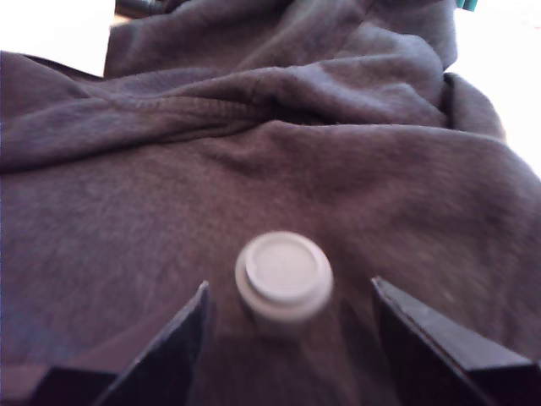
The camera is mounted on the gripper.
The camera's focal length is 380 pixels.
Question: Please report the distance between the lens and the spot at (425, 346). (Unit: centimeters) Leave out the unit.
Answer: 9.3

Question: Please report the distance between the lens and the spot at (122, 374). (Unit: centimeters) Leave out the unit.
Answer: 7.8

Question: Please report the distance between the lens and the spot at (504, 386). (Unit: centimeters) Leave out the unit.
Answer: 6.6

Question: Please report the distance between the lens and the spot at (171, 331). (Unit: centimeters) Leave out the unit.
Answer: 9.9

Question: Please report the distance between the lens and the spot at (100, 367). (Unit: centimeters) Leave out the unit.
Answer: 7.9

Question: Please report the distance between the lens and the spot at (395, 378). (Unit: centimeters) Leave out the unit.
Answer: 11.6

